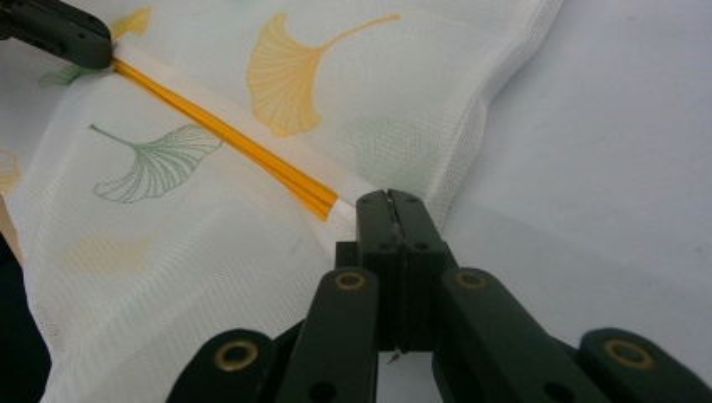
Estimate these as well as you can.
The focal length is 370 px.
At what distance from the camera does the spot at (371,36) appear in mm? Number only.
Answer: 142
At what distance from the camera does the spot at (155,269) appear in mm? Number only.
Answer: 129
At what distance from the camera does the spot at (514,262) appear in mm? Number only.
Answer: 97
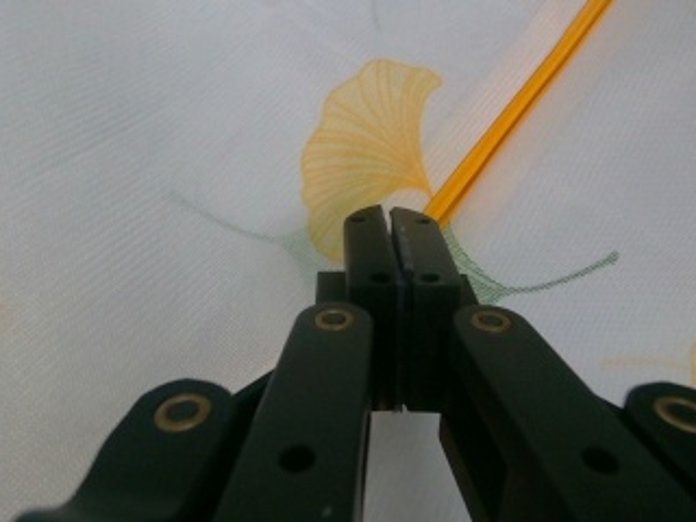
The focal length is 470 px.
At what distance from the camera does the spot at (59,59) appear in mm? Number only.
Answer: 122
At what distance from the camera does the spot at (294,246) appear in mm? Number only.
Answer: 116
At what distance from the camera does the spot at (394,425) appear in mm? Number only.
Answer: 105
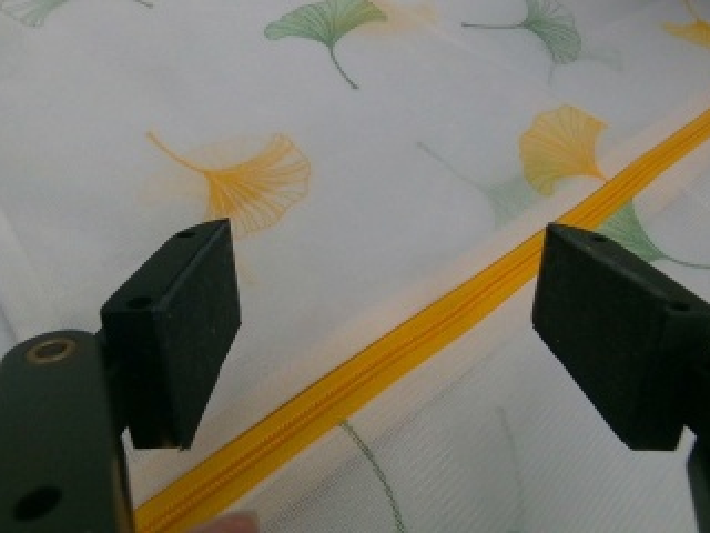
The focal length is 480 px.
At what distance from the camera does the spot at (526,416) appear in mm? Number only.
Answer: 130
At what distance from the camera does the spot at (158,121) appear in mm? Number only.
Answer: 174
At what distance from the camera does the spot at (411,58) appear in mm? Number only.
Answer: 212
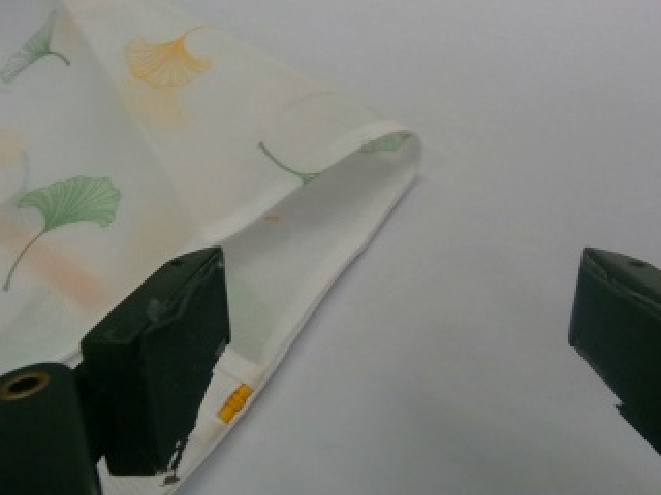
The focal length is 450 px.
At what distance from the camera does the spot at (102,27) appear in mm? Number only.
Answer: 318
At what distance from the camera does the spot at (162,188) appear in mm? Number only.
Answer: 220
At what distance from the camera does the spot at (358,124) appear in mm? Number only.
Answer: 220
